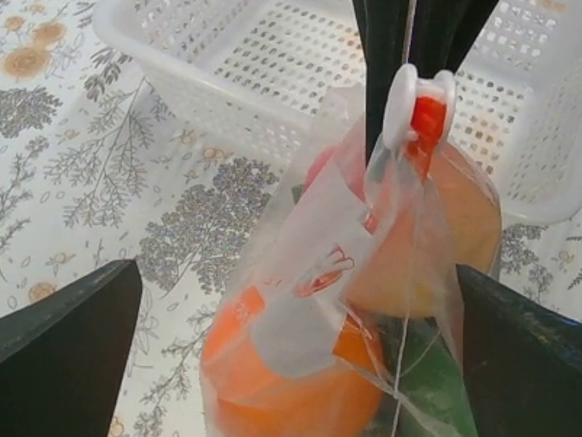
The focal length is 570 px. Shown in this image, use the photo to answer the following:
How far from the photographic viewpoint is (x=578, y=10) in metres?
0.447

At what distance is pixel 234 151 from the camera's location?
1.523 ft

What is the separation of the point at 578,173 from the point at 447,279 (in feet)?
0.780

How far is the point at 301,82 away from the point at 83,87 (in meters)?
0.191

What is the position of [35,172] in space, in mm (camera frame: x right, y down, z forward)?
(-200, -37, 446)

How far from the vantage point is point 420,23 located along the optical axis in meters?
0.125

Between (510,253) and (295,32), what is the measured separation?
285 millimetres

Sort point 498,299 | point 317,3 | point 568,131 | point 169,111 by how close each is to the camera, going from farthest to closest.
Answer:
point 317,3
point 169,111
point 568,131
point 498,299

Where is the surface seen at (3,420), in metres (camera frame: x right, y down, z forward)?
(-0.042, 0.030, 0.084)

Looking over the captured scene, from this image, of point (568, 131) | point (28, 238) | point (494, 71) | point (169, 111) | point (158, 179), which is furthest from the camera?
point (494, 71)

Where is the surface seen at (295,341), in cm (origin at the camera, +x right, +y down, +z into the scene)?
(0.1, 3.6, 16.6)

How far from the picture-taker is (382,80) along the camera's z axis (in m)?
0.133

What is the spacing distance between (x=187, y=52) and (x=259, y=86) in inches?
2.68

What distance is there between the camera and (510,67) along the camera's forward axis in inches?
20.22

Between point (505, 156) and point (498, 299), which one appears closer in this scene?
point (498, 299)

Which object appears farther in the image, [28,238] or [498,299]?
[28,238]

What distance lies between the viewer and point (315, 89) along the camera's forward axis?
503mm

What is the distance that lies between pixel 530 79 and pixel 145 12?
337 mm

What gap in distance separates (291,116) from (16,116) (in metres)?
0.258

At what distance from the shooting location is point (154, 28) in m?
0.443

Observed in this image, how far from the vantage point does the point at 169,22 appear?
45.7cm

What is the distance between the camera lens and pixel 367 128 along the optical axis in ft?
0.462

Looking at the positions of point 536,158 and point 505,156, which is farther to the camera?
point 505,156
